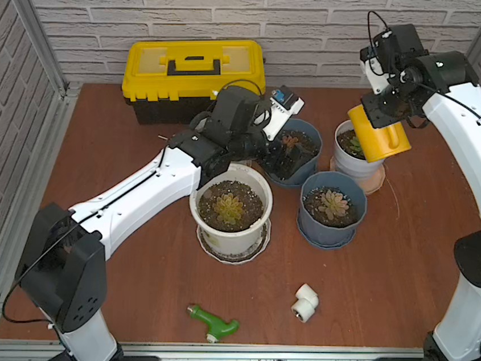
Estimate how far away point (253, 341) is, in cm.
80.3
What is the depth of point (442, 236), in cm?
94.1
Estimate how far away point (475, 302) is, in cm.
55.8
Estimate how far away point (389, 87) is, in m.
0.657
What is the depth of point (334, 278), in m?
0.879
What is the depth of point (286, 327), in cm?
81.6
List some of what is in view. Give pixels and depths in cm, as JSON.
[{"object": "white PVC elbow fitting", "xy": [307, 300], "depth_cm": 82.0}, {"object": "green spray nozzle", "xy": [218, 329], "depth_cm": 80.2}]
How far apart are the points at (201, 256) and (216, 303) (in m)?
0.101
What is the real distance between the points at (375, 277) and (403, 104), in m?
0.430
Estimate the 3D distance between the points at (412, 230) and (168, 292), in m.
0.566
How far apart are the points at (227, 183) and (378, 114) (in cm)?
35.6
